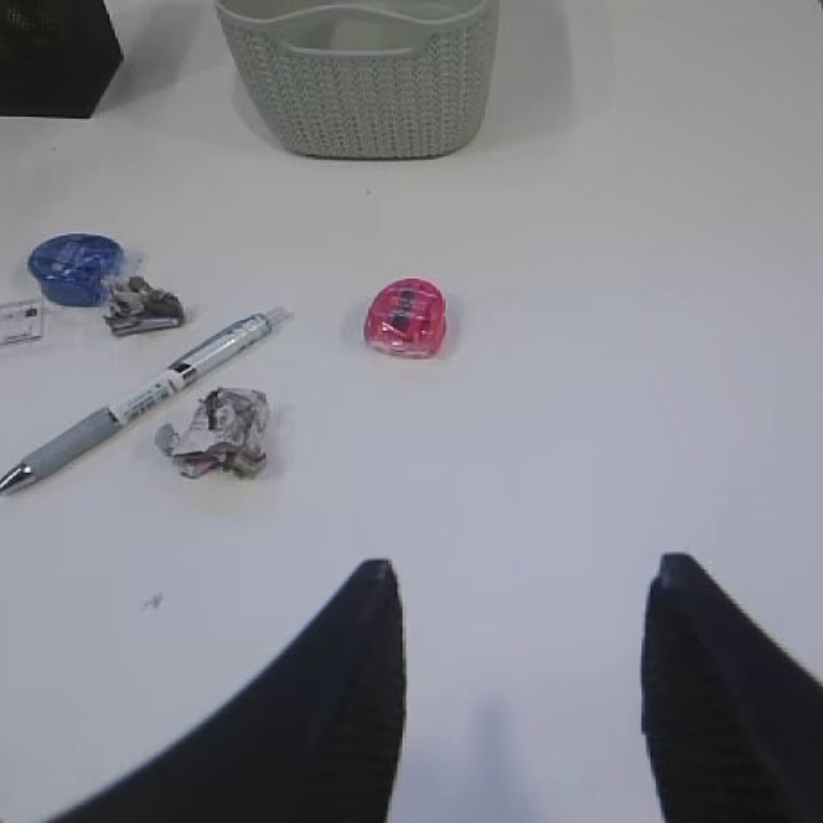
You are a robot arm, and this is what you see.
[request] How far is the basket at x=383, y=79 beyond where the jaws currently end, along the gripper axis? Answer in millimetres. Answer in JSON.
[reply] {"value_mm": 404}
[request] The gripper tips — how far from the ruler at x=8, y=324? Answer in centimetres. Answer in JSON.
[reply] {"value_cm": 40.2}
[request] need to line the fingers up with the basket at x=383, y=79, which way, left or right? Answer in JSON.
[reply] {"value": "left"}
